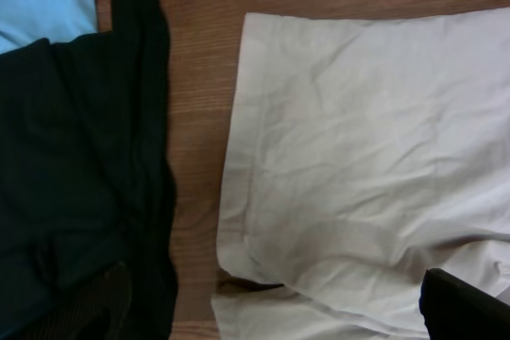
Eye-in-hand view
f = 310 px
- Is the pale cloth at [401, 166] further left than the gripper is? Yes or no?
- No.
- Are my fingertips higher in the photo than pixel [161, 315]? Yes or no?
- Yes.
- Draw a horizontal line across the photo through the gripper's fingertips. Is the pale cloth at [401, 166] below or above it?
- Above.
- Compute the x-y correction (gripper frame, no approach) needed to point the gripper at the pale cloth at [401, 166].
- Right by 4.6 inches and down by 2.0 inches.
